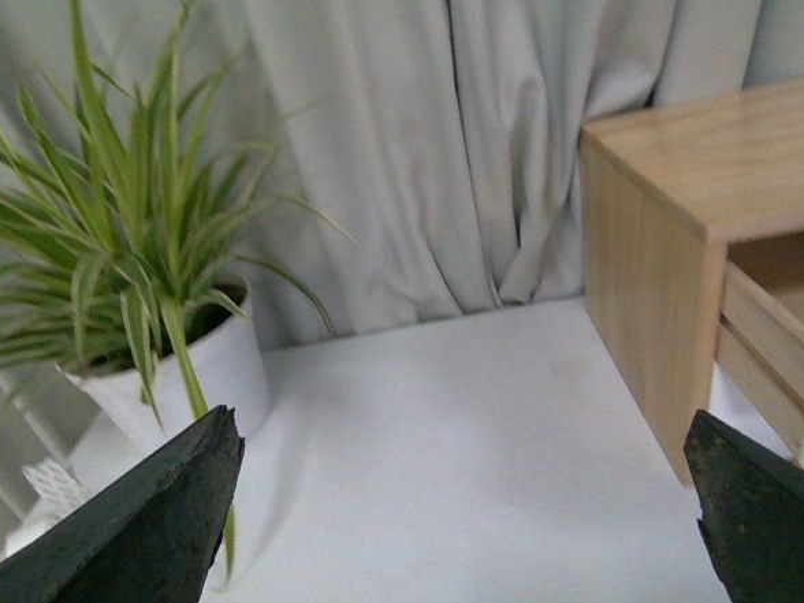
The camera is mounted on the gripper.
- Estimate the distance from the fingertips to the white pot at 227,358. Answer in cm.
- About 41.7 centimeters
